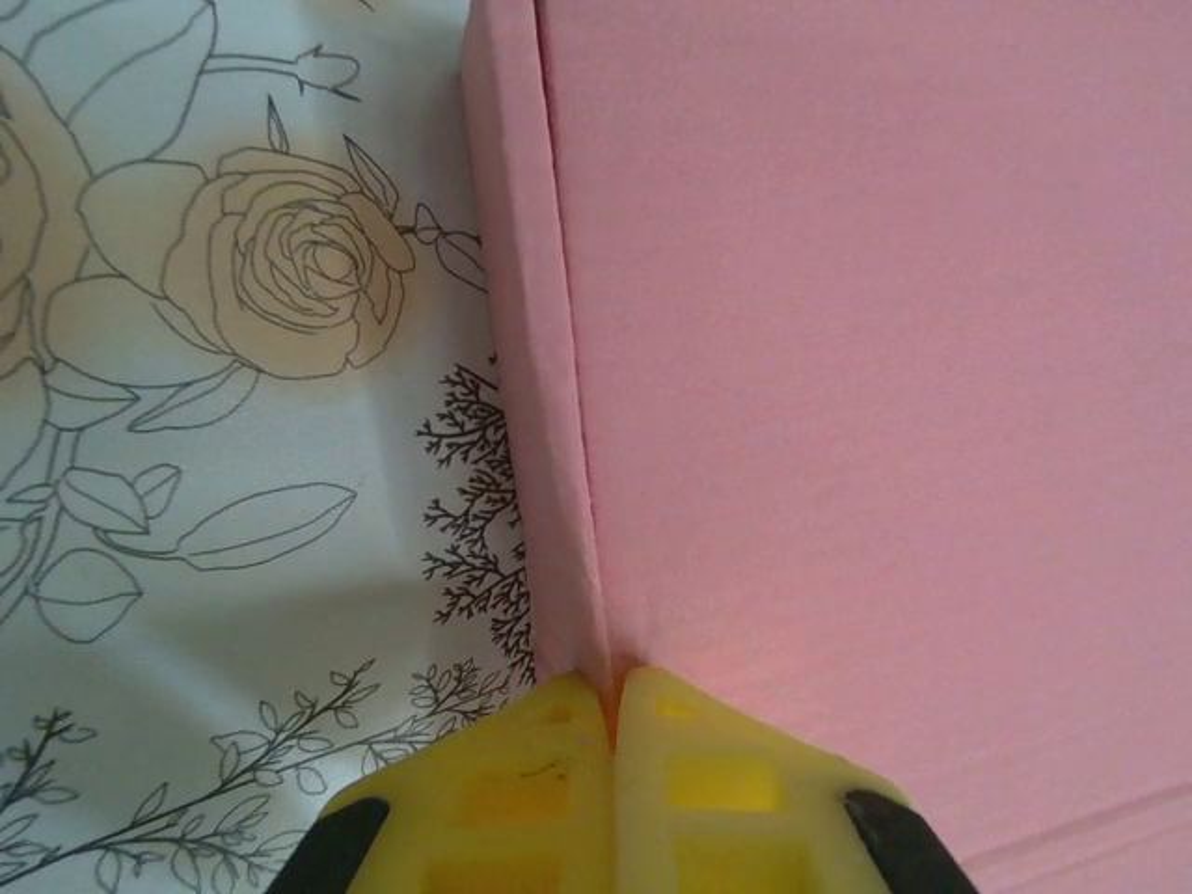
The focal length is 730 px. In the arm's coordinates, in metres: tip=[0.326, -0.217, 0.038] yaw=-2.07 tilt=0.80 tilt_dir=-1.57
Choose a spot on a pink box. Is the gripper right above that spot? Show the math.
Pink box: at (842, 265)
Spot straight below the gripper: (515, 663)
Offset right in the image ≈ 0.048 m
Offset up in the image ≈ 0.060 m
Image right, in the arm's axes = (cos(yaw), sin(yaw)) = (cos(-2.07), sin(-2.07)) = (-0.479, -0.878)
Image up, in the arm's axes = (-sin(yaw), cos(yaw)) = (0.878, -0.479)
Move = offset right × image right + offset up × image up = 0.048 × (-0.479, -0.878) + 0.060 × (0.878, -0.479) = (0.030, -0.071) m
Target = tip + move = (0.326, -0.217) + (0.030, -0.071) = (0.356, -0.288) m
Length of the move = √(0.030² + (-0.071)²) = 0.077 m
Lined up (within 0.02 m)? 0.077 ≥ 0.02, so no
